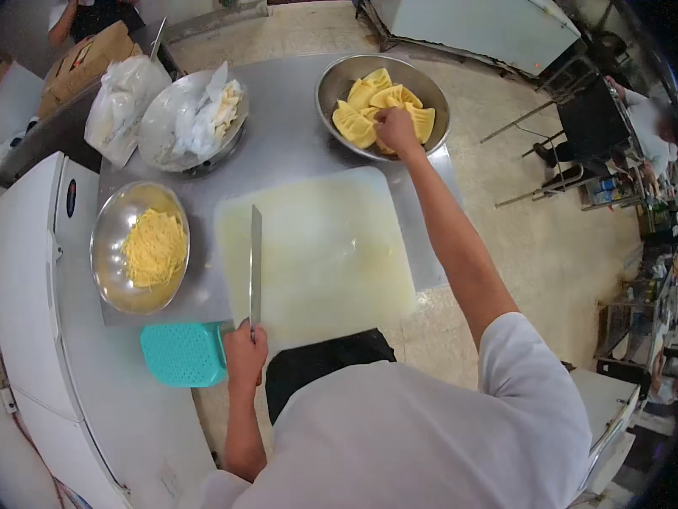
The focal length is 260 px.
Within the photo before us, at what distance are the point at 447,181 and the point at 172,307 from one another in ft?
2.658

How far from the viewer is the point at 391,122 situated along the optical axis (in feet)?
1.374

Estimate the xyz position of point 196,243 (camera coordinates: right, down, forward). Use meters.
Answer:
(-0.324, -0.026, 0.532)

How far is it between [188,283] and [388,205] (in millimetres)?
495

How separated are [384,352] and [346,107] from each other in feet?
2.039

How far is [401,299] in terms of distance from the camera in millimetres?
555

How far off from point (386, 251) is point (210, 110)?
20.98 inches

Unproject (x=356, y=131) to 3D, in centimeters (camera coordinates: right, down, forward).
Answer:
(4.5, -28.1, 55.1)

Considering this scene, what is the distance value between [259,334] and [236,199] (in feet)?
0.990

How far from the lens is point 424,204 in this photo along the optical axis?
1.304ft

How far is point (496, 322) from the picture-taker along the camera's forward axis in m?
0.243

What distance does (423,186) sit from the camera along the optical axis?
0.391 m

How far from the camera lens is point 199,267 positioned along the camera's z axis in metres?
0.537

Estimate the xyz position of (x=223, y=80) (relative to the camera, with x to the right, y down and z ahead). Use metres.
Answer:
(-0.274, -0.430, 0.487)

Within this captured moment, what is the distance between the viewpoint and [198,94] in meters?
0.504

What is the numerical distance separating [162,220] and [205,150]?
0.189 m

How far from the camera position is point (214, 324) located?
79.8 cm

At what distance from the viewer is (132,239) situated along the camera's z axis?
472 mm
